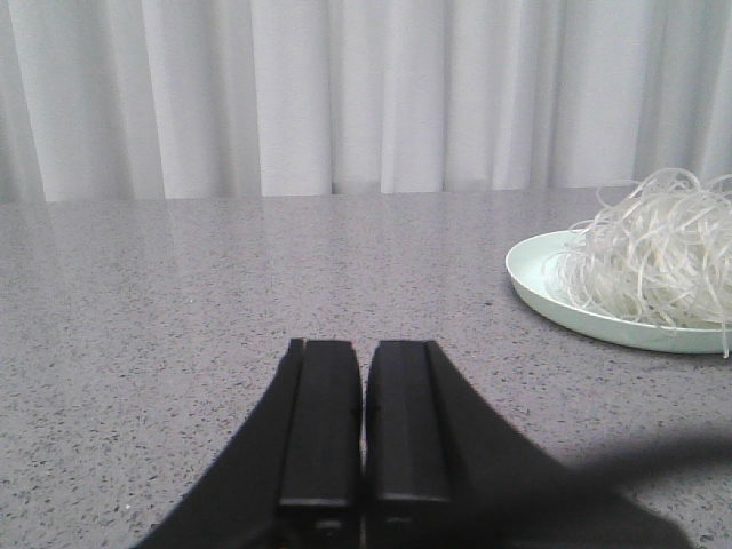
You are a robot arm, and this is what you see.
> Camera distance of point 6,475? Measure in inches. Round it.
10 in.
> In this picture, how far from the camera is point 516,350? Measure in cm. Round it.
33 cm.
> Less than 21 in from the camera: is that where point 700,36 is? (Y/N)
N.
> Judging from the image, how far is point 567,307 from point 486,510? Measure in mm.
292 mm.
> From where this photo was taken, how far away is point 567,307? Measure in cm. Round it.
34 cm.
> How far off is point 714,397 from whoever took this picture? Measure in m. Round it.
0.28 m.
